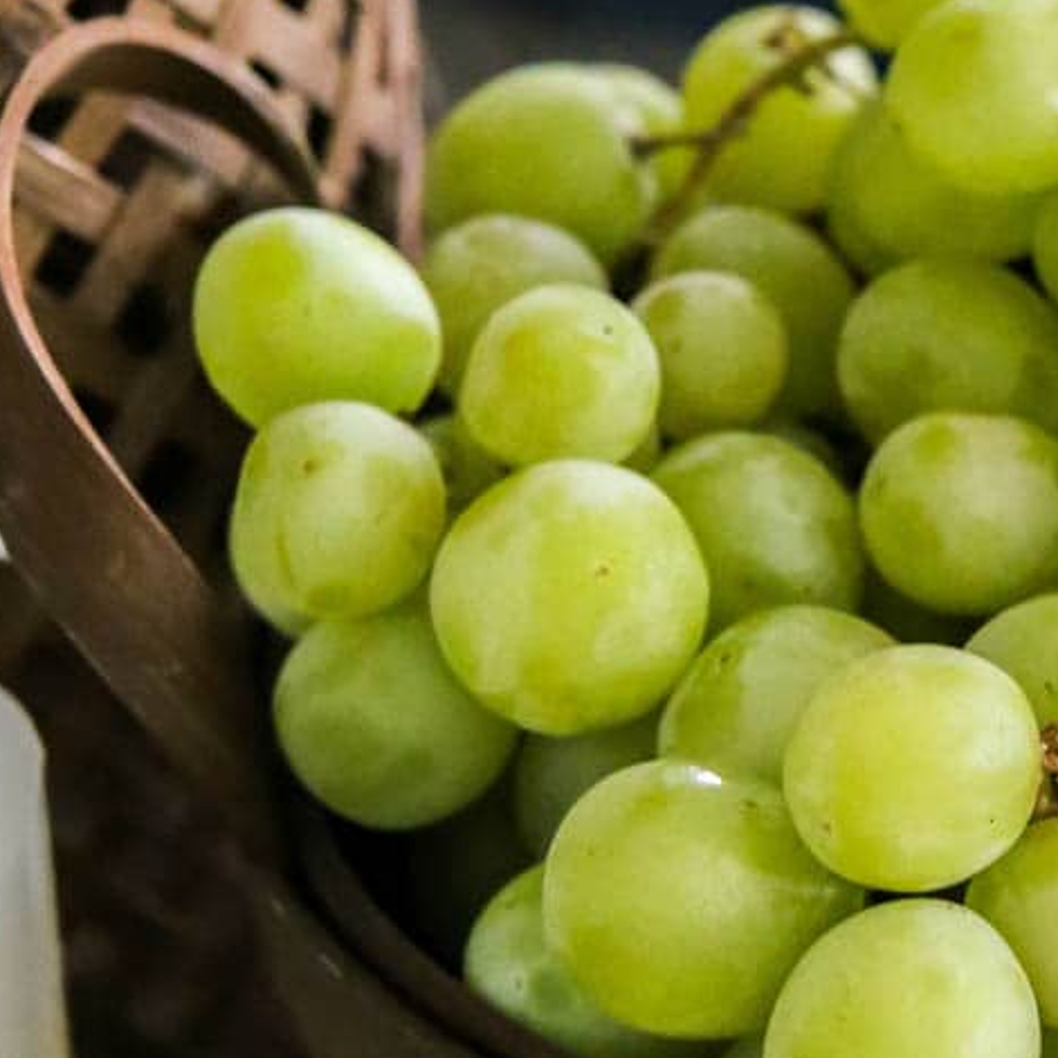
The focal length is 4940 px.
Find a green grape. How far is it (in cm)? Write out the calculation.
Location: (686, 897)
Opposite edges: (551, 850), (814, 942)
Span in the image = √((814 − 551)² + (942 − 850)²) = 279 px
Real span ≈ 2.4 cm
Depth = focal length × real span ÷ span in the image = 4940 × 2.4 ÷ 279 = 42.5 cm
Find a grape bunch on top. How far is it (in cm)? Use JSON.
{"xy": [1045, 511], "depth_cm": 45.1}
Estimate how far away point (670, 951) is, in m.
0.42
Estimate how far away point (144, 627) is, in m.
0.45
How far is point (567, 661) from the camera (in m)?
0.43
